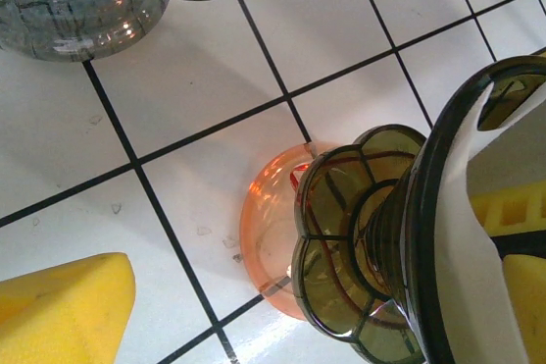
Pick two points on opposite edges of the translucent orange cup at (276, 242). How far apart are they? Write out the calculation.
Actual size ≈ 9.3 cm
Edges: (266, 299), (296, 145)
Size in the image = √((296 − 266)² + (299 − 145)²) = 157 px
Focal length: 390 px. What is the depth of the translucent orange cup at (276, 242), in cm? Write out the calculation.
Depth = focal length × actual size / size in the image = 390 × 9.3 / 157 = 23.1 cm
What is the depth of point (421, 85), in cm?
30.2
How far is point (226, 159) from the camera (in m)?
0.231
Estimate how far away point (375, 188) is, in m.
0.165
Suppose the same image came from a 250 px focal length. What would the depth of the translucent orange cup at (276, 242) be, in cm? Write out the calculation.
Depth = focal length × actual size / size in the image = 250 × 9.3 / 157 = 14.8 cm
